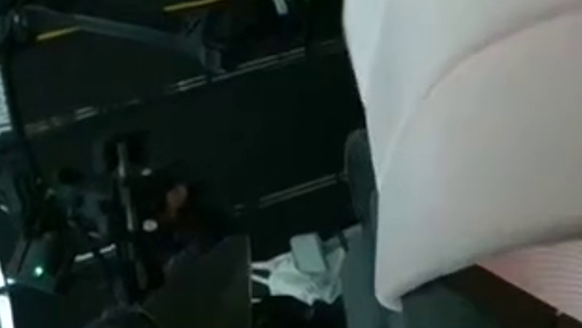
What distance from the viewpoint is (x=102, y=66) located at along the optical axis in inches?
99.85

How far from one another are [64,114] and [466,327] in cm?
253.0

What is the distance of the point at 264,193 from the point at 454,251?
2.248m

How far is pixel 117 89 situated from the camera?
2497 millimetres

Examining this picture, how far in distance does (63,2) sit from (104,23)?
2.22 inches

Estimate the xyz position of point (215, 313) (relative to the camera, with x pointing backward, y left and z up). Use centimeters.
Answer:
(-7.4, 0.9, -1.8)

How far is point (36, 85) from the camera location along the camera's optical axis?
2460mm

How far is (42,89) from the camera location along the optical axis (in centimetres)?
245.6

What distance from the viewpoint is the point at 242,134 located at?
2452 mm

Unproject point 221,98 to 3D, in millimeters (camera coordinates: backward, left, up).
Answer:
(-2527, 291, 269)

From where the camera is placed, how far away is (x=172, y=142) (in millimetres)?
2413

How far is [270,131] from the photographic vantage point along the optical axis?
2471 mm

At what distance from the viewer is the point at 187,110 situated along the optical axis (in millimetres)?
2483

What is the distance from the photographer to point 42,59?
8.272 feet

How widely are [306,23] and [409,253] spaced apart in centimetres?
74.8

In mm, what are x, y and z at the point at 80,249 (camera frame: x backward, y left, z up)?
(-695, 243, -99)
